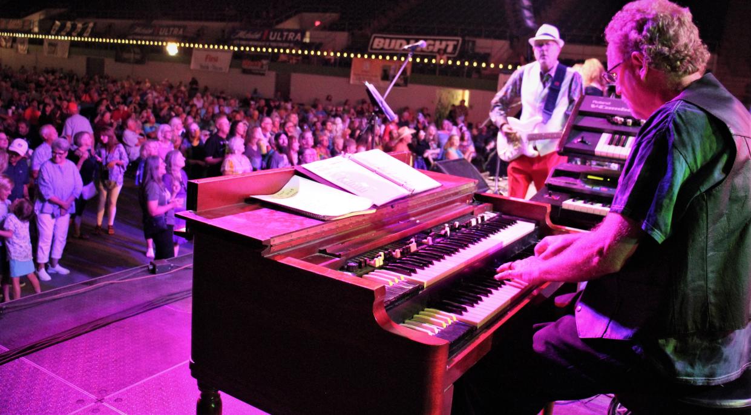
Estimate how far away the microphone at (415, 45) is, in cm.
511.3
